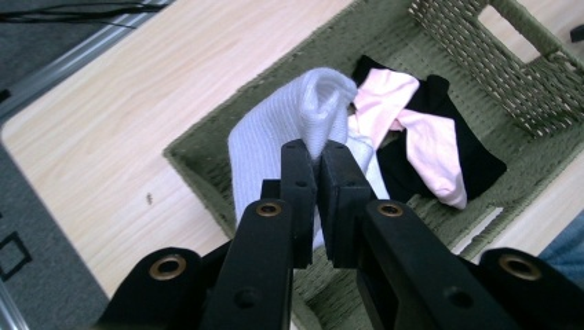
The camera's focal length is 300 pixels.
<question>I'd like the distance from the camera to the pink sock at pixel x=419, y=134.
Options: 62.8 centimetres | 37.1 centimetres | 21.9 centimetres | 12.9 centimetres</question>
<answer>37.1 centimetres</answer>
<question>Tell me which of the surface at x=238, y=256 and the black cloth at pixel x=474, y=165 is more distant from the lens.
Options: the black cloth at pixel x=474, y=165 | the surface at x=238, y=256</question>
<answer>the black cloth at pixel x=474, y=165</answer>
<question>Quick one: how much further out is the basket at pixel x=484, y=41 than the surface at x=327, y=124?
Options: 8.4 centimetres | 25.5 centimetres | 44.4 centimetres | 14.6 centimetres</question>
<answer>25.5 centimetres</answer>
